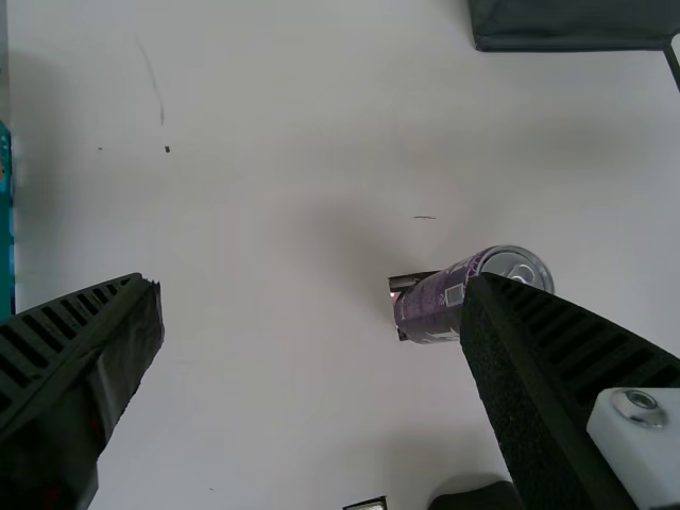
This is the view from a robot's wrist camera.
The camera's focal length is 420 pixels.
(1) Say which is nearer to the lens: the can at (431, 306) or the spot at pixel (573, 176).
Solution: The can at (431, 306), by the look of it.
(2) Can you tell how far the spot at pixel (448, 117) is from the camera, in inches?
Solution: Approximately 18.0in.
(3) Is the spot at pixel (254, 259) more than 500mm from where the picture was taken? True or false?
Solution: false
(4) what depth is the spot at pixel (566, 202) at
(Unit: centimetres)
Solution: Close to 46.1cm.
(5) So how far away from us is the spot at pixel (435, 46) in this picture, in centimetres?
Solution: Maybe 47.5cm.
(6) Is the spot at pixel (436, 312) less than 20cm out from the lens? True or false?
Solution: false
